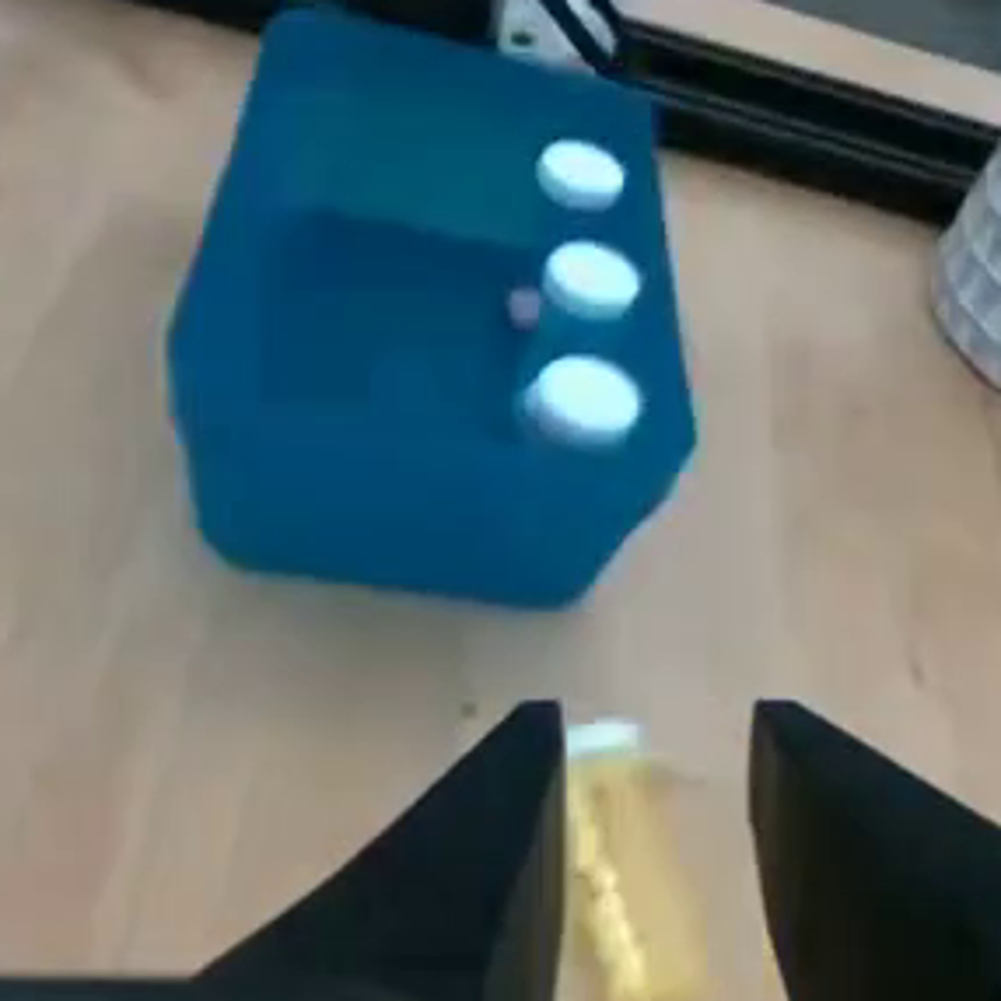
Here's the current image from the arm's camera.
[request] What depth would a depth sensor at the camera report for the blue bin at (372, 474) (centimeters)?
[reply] 26.2 cm or so.
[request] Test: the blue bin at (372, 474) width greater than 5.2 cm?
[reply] yep
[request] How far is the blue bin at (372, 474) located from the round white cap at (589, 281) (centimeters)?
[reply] About 9.0 cm, straight-line.
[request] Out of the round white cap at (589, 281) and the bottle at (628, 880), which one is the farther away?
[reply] I'd go with the round white cap.
